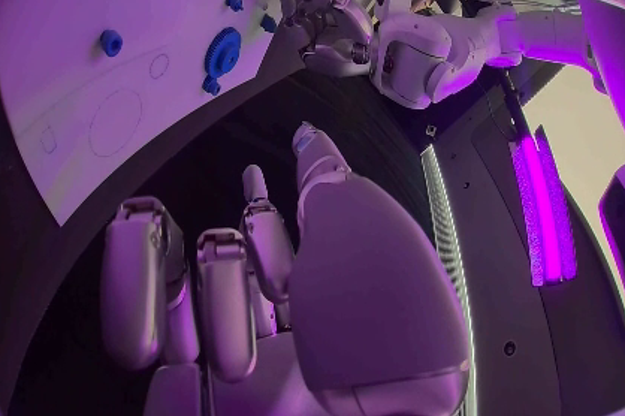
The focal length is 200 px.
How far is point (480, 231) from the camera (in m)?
1.310
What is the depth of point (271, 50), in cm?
37.4
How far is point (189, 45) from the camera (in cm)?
16.8
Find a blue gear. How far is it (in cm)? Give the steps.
Pixel: (222, 56)
Opposite edges: (211, 77), (234, 30)
Span in pixels = sqrt((234 - 211)^2 + (77 - 30)^2) = 52 px
Real span ≈ 5.8 cm
Distance = focal length * real span / span in pixels = 200 * 5.8 / 52 = 22.3 cm
